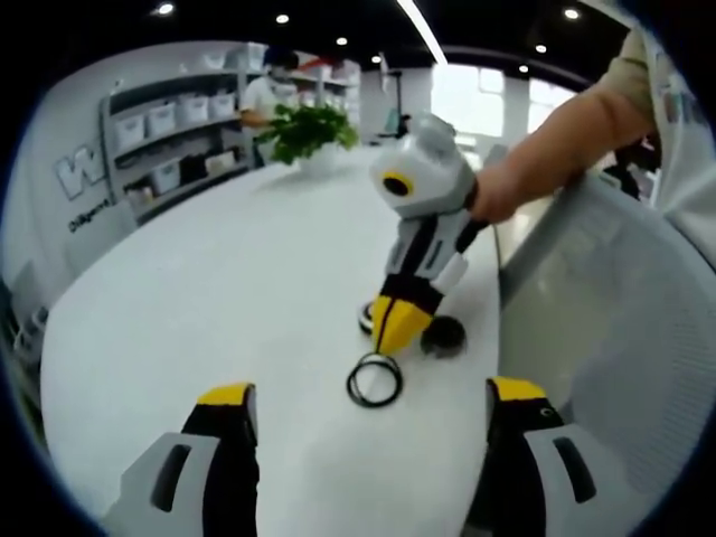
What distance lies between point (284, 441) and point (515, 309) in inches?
11.94

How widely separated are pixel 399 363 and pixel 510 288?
8.18 inches

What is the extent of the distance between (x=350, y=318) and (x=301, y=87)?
11.295 ft

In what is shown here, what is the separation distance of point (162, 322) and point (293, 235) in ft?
0.918

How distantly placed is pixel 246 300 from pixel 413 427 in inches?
9.70

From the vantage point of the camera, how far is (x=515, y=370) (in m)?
0.210

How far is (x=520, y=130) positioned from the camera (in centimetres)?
334.0

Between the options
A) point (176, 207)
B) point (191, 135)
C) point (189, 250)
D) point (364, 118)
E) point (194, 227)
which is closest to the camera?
point (189, 250)

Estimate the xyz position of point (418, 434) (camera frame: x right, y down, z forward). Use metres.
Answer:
(0.041, 0.123, 0.152)

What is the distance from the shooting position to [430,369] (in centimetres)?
20.0

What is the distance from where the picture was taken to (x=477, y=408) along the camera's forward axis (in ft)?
0.534

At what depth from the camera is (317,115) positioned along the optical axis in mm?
658

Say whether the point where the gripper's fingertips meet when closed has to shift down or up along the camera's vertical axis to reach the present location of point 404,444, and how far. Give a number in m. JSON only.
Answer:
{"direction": "down", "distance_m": 0.070}

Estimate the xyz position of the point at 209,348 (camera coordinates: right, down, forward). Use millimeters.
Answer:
(-177, 83, 219)

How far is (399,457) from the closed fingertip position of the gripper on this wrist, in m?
0.082

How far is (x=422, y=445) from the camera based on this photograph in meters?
0.144

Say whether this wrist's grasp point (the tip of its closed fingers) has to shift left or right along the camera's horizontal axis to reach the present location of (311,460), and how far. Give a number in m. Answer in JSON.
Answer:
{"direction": "left", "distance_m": 0.044}

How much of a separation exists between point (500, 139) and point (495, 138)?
0.121 meters

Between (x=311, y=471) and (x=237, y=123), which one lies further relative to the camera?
(x=237, y=123)

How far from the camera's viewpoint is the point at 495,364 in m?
0.196

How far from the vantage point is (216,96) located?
1355 mm

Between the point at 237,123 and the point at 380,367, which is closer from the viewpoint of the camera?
the point at 380,367

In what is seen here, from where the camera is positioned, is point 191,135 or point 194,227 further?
point 191,135

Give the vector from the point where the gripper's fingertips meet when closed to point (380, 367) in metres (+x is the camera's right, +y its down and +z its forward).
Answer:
(0.010, 0.025, 0.090)

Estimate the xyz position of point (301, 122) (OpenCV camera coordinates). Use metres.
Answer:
(-0.215, -0.511, 0.658)

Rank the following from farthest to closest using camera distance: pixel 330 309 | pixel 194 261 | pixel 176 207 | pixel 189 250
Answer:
pixel 176 207
pixel 189 250
pixel 194 261
pixel 330 309

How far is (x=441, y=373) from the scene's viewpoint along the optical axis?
0.196 metres
